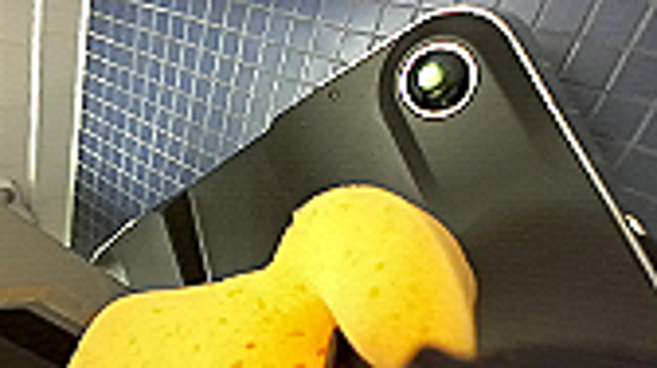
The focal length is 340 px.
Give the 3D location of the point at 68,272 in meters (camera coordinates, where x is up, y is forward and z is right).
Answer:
(-0.051, 0.203, -0.150)

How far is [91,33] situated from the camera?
2.935 feet

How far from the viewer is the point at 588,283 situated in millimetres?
211

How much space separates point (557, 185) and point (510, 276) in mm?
67

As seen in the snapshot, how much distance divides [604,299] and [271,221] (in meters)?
0.30

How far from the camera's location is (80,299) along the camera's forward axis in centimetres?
20.2

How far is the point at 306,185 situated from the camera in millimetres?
322

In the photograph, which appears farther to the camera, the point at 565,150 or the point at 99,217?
the point at 99,217

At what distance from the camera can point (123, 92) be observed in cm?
86.9

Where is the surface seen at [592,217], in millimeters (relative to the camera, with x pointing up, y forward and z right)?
(-19, 210, 169)

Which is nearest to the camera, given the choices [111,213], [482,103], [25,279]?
[25,279]

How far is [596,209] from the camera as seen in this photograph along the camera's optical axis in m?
0.21

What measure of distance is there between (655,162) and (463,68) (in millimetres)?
344

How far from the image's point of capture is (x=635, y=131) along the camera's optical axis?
40.3 centimetres

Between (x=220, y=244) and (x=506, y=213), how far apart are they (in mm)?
329

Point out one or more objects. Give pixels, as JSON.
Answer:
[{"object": "sponge", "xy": [322, 283]}]

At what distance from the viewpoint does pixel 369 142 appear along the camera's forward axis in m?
0.29

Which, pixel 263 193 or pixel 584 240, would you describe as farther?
pixel 263 193
